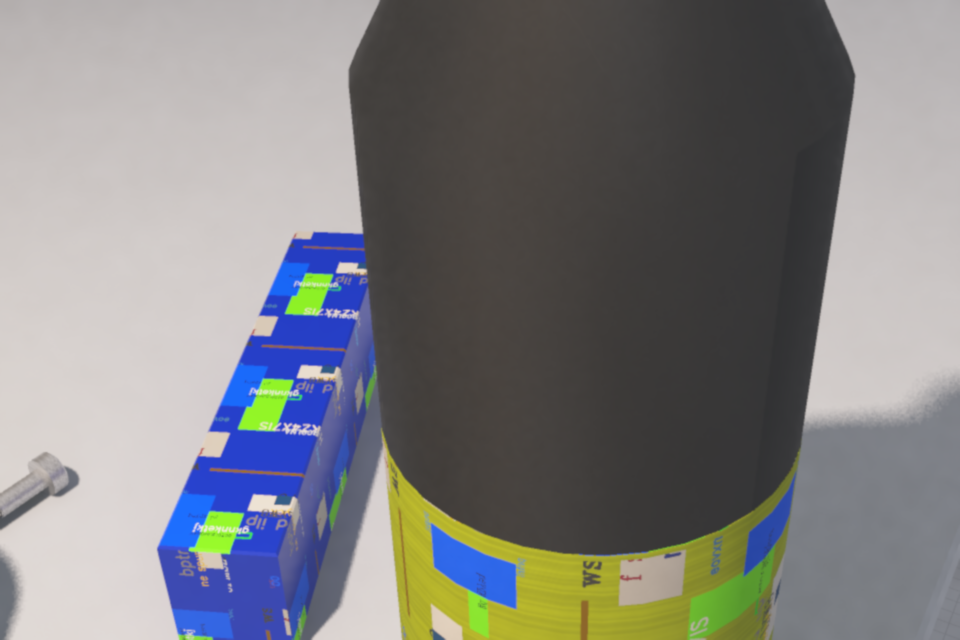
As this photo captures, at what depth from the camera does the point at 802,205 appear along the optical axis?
0.212 meters

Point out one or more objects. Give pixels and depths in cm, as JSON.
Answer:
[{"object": "box", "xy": [276, 453], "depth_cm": 42.9}]

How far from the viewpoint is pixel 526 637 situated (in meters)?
0.257

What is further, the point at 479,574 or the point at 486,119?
the point at 479,574

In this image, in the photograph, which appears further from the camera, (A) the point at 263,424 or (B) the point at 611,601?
(A) the point at 263,424

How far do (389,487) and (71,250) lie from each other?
1.289 feet

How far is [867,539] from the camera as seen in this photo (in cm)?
45.4

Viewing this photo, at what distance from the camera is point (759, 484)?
0.246 metres

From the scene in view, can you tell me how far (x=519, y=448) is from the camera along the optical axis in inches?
9.01

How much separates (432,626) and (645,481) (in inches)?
2.76

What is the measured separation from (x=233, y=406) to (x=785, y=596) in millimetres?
196

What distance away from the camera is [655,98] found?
19.3 cm

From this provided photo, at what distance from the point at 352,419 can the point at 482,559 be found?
245mm

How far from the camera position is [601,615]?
250 mm

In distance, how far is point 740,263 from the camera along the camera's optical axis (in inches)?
8.22

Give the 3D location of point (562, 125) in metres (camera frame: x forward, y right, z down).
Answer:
(0.195, 0.012, -0.029)

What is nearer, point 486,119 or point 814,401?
point 486,119

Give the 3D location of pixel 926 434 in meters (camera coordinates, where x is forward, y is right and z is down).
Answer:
(0.497, 0.169, 0.043)
